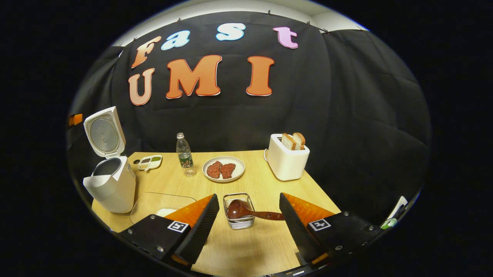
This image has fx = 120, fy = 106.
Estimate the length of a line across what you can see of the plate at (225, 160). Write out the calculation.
Actual span: about 19.6 cm
Edges: (202, 169), (244, 169)
Span in the image = 244 - 202 = 42 px
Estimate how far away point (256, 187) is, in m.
0.454
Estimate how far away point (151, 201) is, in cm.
31.1
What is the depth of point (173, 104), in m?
0.651
